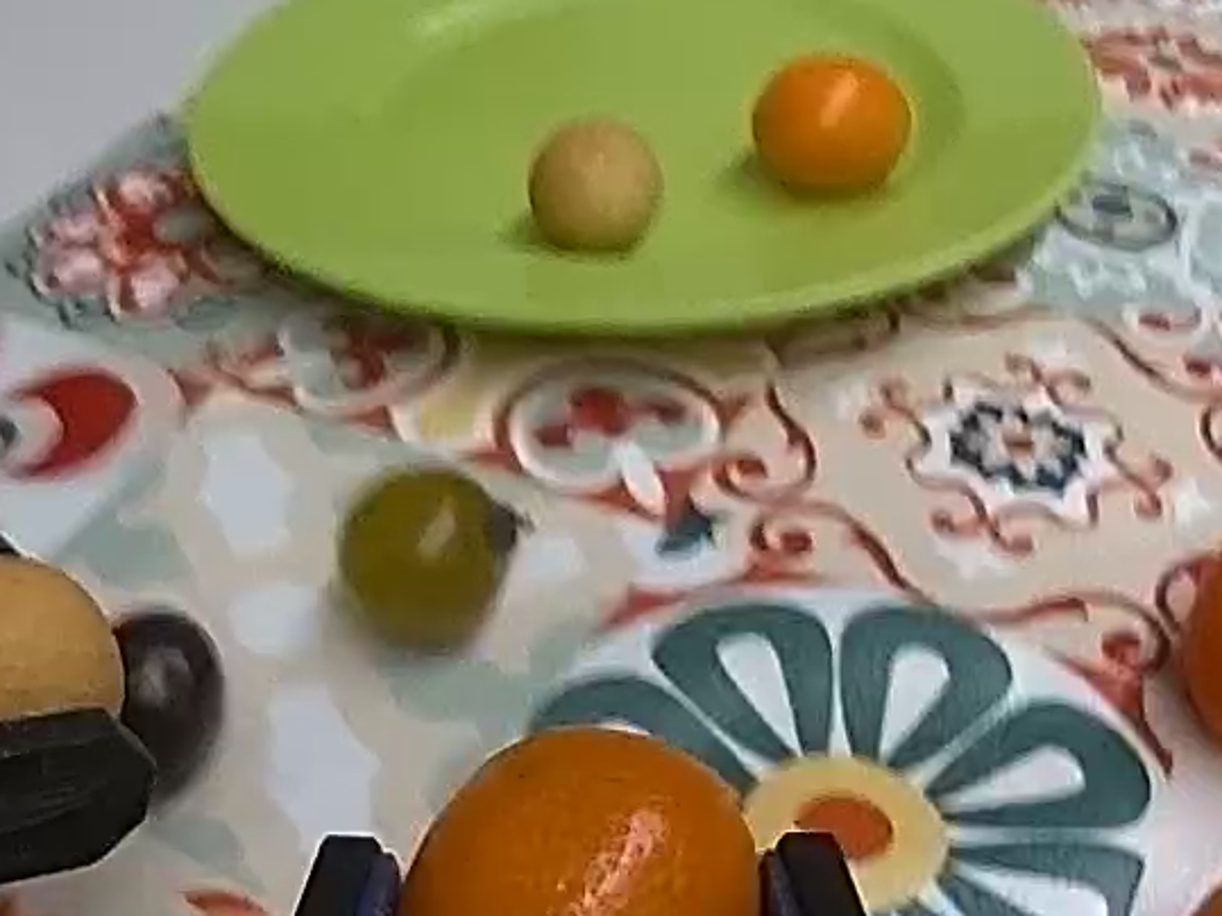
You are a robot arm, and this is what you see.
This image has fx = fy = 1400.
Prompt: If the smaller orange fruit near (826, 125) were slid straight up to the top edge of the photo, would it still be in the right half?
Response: yes

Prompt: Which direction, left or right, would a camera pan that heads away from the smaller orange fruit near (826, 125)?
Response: left

